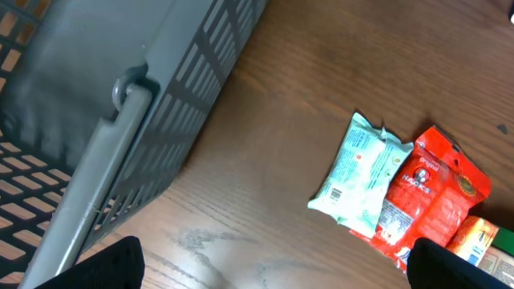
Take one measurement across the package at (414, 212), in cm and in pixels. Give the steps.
Actual span ≈ 16.0 cm
Edges: (381, 252), (464, 153)
Apparent span = √((464 - 381)² + (252 - 153)²) = 129 px
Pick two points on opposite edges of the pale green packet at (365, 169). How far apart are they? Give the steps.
Actual span ≈ 12.5 cm
Edges: (339, 222), (385, 132)
Apparent span = √((385 - 339)² + (222 - 132)²) = 101 px
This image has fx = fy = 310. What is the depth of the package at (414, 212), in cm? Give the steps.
Distance = focal length · actual span / apparent span = 310 · 16.0 / 129 = 38.4 cm
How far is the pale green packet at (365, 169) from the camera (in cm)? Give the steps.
Distance = focal length · actual span / apparent span = 310 · 12.5 / 101 = 38.4 cm
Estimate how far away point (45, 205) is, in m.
0.295
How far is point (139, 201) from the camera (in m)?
0.265
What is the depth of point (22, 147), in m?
0.371
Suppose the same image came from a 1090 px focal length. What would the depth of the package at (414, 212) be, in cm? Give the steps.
Distance = focal length · actual span / apparent span = 1090 · 16.0 / 129 = 135.2 cm
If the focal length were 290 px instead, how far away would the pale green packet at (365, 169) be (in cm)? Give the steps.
Distance = focal length · actual span / apparent span = 290 · 12.5 / 101 = 35.9 cm
